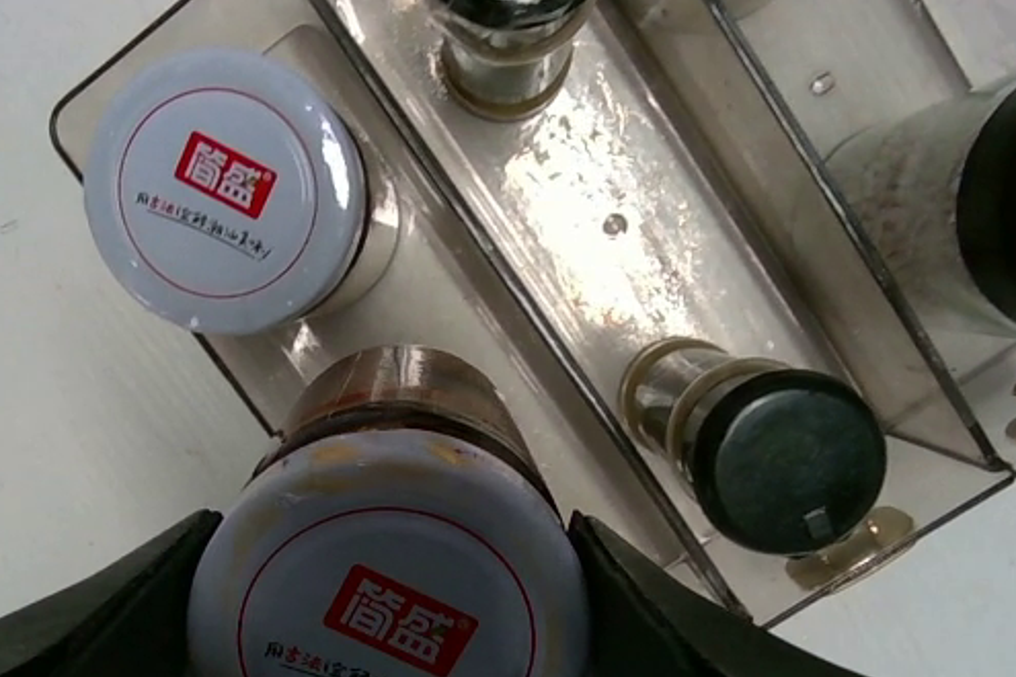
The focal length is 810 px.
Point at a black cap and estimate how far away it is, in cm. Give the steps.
Position in the image: (789, 452)
Edges: (711, 520), (865, 405)
Apparent size = sqrt((865 - 711)^2 + (520 - 405)^2) = 192 px
Real size: about 4.0 cm
Depth = focal length * real size / apparent size = 810 * 4.0 / 192 = 16.9 cm
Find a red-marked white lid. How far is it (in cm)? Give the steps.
Position in the image: (222, 173)
Edges: (123, 90), (327, 294)
Apparent size = sqrt((327 - 123)^2 + (294 - 90)^2) = 288 px
Real size: about 6.1 cm
Depth = focal length * real size / apparent size = 810 * 6.1 / 288 = 17.2 cm
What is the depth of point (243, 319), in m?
0.180
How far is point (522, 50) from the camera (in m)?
0.181
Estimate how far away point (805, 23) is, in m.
0.252
